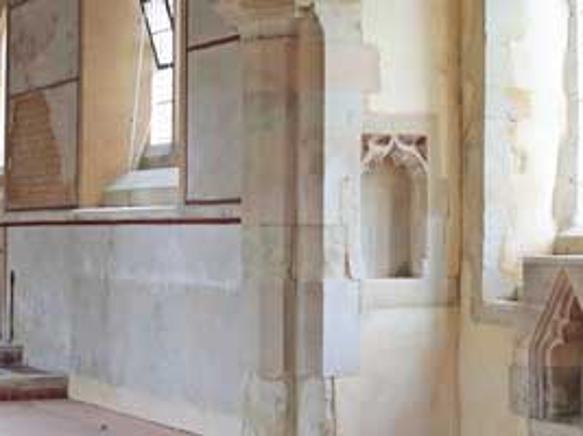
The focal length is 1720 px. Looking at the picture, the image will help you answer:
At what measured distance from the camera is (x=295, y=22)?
21.4ft

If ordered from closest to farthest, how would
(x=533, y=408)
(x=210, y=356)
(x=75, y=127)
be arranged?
(x=533, y=408) < (x=210, y=356) < (x=75, y=127)

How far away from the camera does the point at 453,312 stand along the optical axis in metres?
6.61

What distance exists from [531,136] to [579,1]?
533mm

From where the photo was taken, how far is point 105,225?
9454 millimetres

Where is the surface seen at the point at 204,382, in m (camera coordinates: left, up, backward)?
(0.42, -0.80, -8.27)

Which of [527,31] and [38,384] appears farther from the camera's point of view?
[38,384]

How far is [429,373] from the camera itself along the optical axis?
661 cm

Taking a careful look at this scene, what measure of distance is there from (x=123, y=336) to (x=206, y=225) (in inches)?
45.7

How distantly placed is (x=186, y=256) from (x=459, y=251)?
2.27 m

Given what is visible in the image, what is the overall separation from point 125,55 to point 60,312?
157 cm

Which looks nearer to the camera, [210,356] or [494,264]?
[494,264]

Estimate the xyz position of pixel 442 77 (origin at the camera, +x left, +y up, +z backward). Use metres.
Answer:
(-0.57, 0.54, -6.56)

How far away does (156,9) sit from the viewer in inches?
380

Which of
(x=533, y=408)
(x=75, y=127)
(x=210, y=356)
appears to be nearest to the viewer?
(x=533, y=408)

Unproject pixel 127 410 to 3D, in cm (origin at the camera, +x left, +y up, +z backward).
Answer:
(86, -102, -904)

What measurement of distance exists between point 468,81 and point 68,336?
4117mm

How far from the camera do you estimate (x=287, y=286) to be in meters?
6.59

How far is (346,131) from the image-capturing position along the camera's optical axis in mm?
6492

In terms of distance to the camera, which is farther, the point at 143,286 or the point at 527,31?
the point at 143,286

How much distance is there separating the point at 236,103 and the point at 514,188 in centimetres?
208

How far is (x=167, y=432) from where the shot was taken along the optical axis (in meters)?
8.32

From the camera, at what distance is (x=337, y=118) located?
6.46 meters
